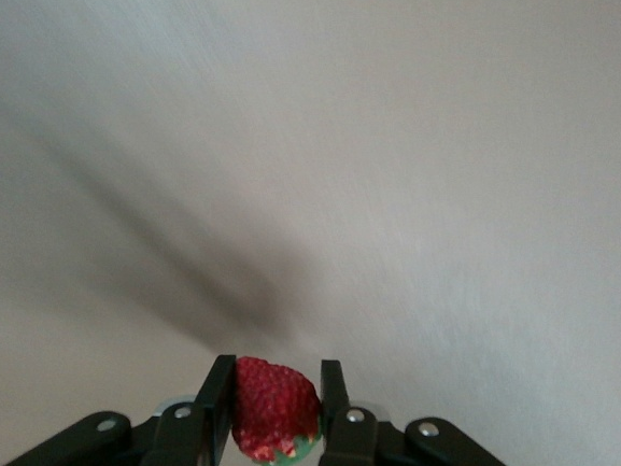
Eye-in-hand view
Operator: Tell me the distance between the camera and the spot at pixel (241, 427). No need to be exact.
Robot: 0.13m
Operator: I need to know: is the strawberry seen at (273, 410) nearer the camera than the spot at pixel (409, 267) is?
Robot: yes
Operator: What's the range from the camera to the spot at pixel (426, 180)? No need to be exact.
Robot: 0.18m
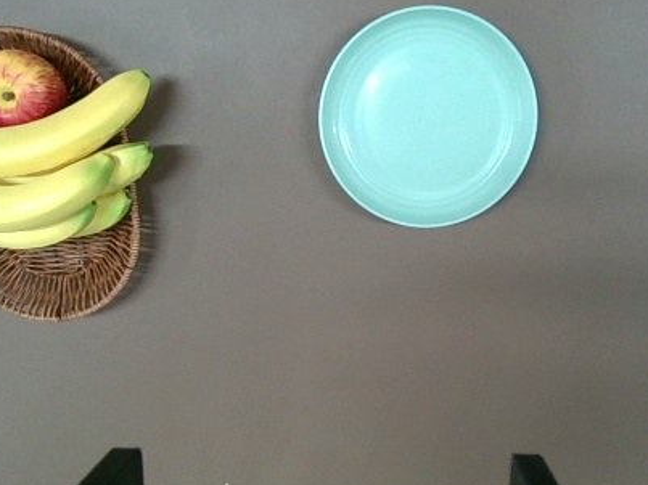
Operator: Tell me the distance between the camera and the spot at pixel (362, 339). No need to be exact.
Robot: 0.65m
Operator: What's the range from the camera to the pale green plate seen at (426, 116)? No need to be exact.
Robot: 0.58m
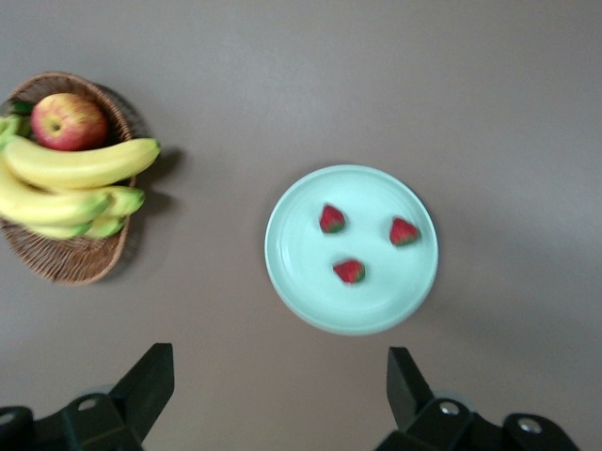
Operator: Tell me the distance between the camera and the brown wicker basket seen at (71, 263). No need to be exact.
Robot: 0.52m
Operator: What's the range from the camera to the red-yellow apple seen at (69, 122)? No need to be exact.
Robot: 0.41m
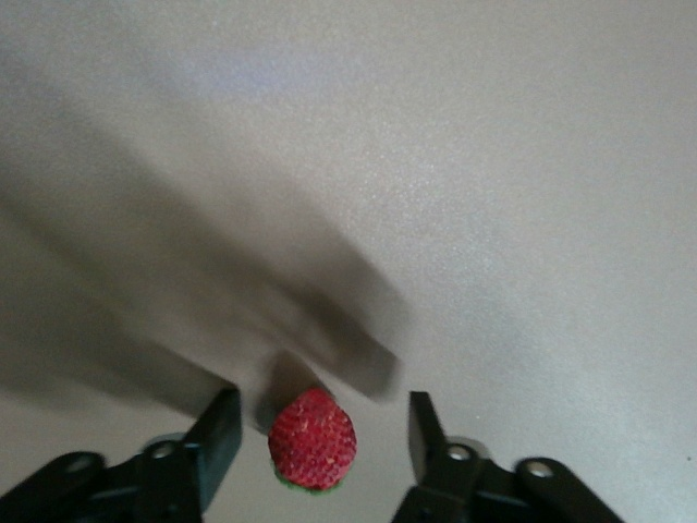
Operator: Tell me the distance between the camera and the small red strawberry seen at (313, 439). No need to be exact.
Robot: 0.14m
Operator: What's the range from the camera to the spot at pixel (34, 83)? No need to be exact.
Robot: 0.10m
